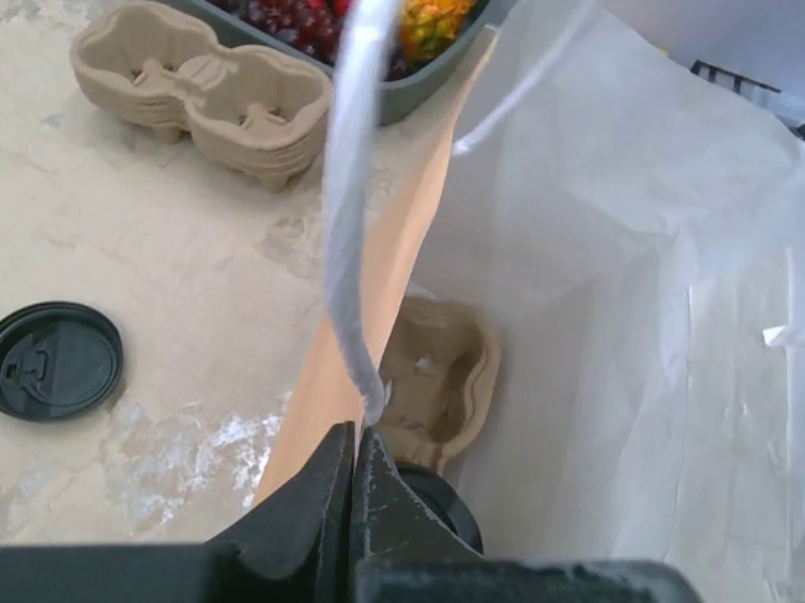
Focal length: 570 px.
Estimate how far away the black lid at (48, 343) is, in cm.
41.9
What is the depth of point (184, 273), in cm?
45.7
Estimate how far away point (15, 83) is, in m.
0.52
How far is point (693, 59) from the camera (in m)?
0.65
